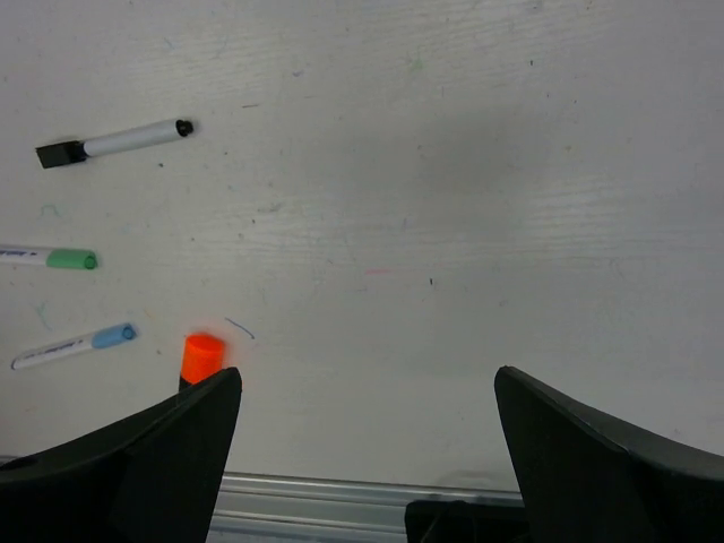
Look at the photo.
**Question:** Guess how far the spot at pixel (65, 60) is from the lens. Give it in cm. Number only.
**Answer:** 25.7

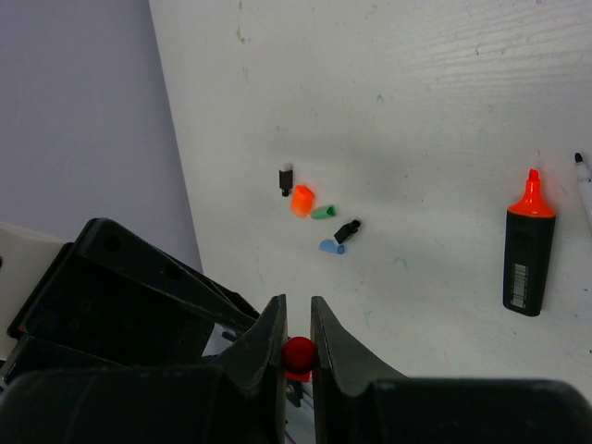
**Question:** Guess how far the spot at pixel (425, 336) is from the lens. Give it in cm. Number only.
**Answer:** 33.9

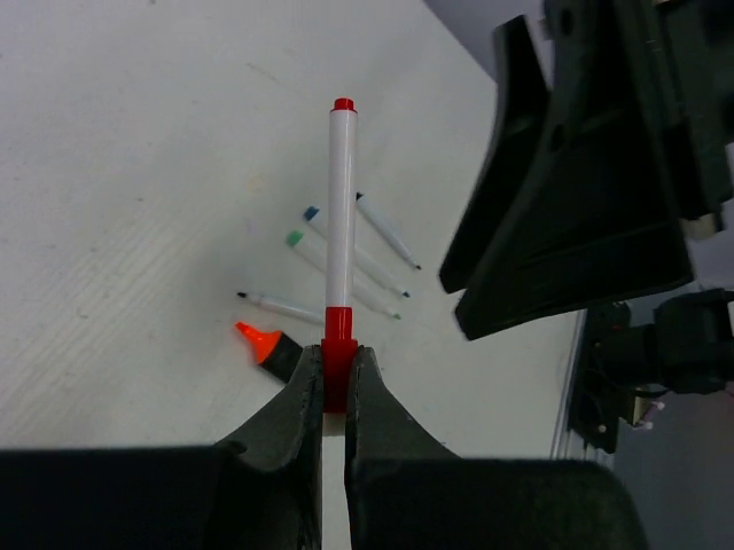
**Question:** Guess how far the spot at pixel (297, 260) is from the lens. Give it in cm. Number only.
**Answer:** 33.7

